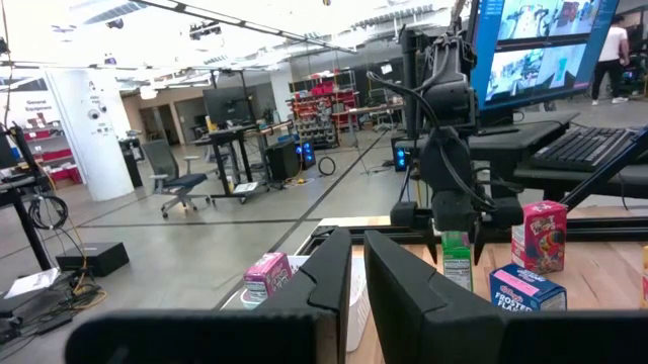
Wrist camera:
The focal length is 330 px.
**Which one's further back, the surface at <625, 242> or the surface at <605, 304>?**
surface at <625, 242>

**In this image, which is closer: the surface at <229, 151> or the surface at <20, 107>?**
surface at <229, 151>

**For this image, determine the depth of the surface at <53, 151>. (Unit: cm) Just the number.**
461

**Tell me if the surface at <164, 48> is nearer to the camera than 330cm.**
No.

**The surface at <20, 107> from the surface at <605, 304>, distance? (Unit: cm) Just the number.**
593

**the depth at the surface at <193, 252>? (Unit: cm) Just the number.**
258

